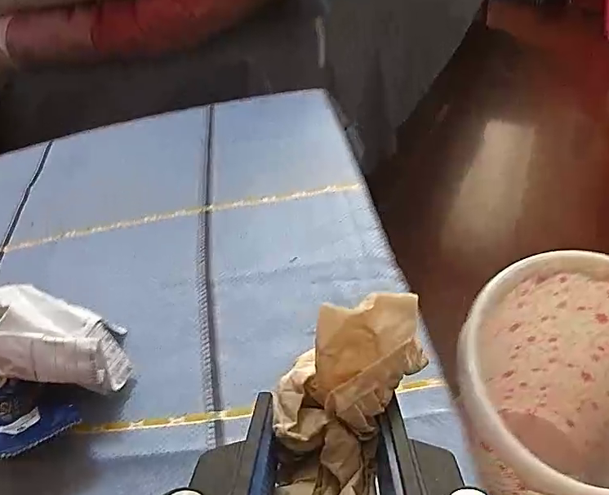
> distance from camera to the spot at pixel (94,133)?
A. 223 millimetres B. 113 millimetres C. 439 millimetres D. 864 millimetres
C. 439 millimetres
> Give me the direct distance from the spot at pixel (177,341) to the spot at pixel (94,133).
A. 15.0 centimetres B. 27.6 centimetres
B. 27.6 centimetres
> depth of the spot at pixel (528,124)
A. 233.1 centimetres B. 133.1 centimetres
B. 133.1 centimetres
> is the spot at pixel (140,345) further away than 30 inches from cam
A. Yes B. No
B. No
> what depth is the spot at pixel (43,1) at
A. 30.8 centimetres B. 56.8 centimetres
B. 56.8 centimetres
